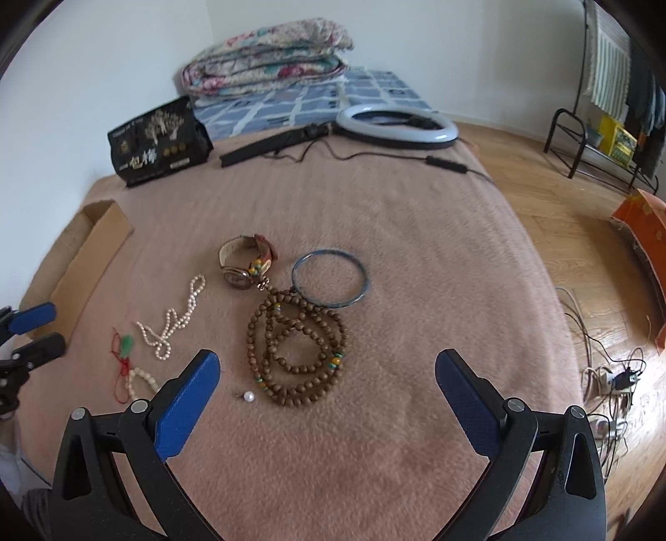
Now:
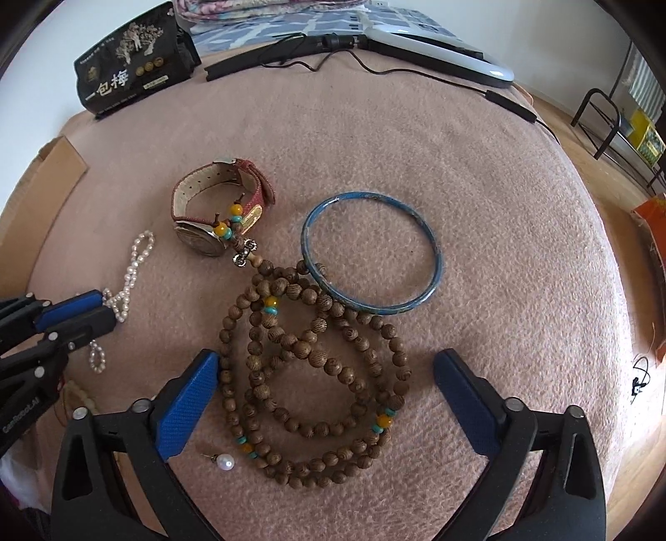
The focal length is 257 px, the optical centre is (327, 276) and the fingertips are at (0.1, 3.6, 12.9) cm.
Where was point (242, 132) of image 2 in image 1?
[254, 214]
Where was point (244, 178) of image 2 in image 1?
[259, 245]
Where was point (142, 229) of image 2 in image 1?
[196, 274]
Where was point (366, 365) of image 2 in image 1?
[325, 333]
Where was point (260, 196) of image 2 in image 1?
[269, 255]
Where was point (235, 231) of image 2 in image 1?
[258, 272]
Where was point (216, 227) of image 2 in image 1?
[249, 269]
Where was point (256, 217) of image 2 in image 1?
[268, 266]
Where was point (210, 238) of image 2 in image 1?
[244, 276]
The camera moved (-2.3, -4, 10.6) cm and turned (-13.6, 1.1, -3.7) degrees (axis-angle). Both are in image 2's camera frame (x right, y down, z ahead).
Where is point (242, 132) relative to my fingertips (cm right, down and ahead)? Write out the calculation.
In image 1: (254, 214)
Lens distortion: too large to triangulate
Depth ≈ 17.2 cm
Right of the camera ≈ -6.7 cm
Down from the camera ≈ -11.4 cm
From the fingertips = (right, down, depth) − fingertips = (-6.7, -11.4, 17.2) − (0.1, 3.6, 12.9) = (-6.8, -15.0, 4.3) cm
Between the fingers? no
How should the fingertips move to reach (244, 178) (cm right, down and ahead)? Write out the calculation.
In image 1: (259, 245)
Lens distortion: too large to triangulate
Depth ≈ 13.7 cm
Right of the camera ≈ -4.9 cm
Down from the camera ≈ -5.7 cm
From the fingertips = (right, down, depth) − fingertips = (-4.9, -5.7, 13.7) − (0.1, 3.6, 12.9) = (-5.0, -9.3, 0.8) cm
Between the fingers? no
